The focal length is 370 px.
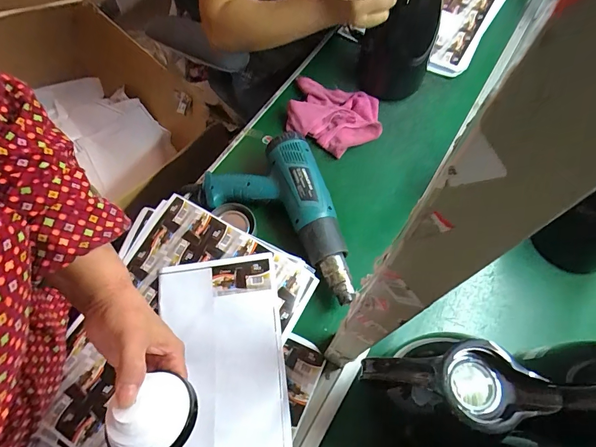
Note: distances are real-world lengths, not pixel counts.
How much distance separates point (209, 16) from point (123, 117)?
735 millimetres

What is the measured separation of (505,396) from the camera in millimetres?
336

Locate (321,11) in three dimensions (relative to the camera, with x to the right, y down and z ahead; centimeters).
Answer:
(3.5, -31.5, 56.1)

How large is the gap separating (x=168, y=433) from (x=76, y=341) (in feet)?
0.860

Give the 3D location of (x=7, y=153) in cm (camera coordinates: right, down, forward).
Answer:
(-24.8, -6.0, 32.7)

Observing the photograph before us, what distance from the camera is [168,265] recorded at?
1.758 ft

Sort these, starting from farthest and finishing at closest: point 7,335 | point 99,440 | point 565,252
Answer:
point 565,252
point 99,440
point 7,335

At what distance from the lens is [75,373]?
0.485 m

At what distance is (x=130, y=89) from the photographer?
1287 millimetres

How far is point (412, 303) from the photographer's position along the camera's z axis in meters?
0.190

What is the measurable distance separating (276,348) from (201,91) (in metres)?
0.860

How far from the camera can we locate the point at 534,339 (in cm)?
54.3

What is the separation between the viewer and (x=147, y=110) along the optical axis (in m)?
1.301

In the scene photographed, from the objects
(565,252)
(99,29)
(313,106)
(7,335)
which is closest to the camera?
(7,335)

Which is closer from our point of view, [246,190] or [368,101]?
[246,190]

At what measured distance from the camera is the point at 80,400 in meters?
0.471

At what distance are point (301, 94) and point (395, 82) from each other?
36.4cm

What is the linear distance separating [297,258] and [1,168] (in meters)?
0.334

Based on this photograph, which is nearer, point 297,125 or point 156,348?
point 156,348

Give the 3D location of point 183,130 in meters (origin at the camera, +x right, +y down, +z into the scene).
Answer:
(-0.378, -0.305, 1.250)

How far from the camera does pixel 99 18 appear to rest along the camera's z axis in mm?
1189

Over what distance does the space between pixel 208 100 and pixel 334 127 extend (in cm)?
57.4

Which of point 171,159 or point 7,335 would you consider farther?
point 171,159
